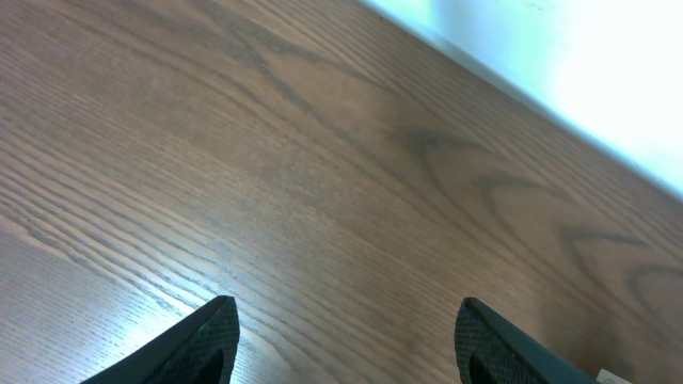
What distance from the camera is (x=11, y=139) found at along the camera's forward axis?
1.005 feet

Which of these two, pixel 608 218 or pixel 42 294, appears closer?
pixel 42 294

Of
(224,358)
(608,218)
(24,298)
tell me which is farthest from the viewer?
(608,218)

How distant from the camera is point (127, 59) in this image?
324mm

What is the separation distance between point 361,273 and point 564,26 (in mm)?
286

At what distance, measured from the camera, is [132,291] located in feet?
1.028

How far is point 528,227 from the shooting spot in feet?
1.218

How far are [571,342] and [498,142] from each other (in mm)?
230

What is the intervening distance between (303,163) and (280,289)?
0.406 ft

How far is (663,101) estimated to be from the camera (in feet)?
1.030

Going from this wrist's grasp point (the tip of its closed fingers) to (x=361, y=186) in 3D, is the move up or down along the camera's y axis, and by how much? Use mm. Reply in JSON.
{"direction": "up", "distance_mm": 40}

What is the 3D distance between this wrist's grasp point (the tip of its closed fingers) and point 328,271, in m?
0.248

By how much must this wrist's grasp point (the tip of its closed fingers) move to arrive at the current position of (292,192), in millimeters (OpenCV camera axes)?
(-49, -34, 244)

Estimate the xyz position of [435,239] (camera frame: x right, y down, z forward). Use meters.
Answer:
(0.094, 0.048, 0.356)

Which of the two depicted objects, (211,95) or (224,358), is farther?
(211,95)

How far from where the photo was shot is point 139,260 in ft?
1.035

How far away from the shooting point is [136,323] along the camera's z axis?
0.312 meters

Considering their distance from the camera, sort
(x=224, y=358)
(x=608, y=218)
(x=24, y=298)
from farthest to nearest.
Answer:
1. (x=608, y=218)
2. (x=24, y=298)
3. (x=224, y=358)

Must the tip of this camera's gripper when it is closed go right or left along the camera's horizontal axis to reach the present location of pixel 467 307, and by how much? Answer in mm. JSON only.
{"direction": "right", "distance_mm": 32}

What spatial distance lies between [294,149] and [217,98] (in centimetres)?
8.8

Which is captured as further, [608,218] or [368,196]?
[608,218]

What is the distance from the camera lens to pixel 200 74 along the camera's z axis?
1.092 feet

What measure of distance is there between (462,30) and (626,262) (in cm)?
31.6

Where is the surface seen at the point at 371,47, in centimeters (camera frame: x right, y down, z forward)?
(2.9, -15.1, 35.9)

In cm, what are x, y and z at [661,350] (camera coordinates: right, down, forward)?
(35.4, 17.7, 38.5)

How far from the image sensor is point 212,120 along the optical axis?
1.090 ft

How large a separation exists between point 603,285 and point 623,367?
0.092 m
